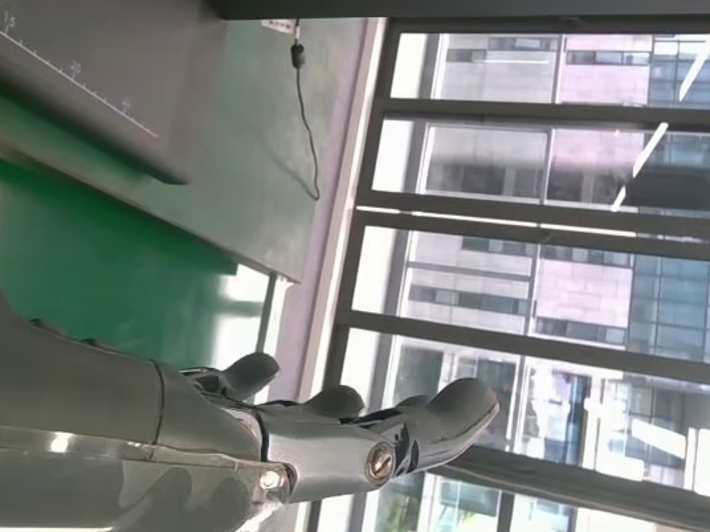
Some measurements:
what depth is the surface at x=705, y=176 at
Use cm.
246.9 cm

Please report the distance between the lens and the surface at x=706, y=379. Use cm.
228.5 cm

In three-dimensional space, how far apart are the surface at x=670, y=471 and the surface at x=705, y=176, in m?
1.244 m

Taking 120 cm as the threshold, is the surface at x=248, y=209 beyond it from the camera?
no

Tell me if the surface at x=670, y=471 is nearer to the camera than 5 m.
yes

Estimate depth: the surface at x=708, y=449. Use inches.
87.4 in

